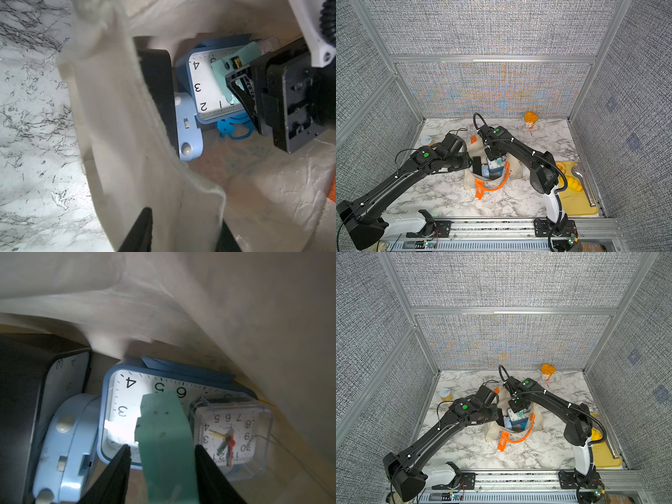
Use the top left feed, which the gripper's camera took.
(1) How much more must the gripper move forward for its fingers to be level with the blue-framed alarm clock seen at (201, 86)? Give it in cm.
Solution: 18cm
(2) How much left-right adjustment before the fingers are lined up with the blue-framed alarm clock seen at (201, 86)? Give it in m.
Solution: 0.03m to the right
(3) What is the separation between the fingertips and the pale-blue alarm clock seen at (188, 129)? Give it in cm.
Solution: 13cm
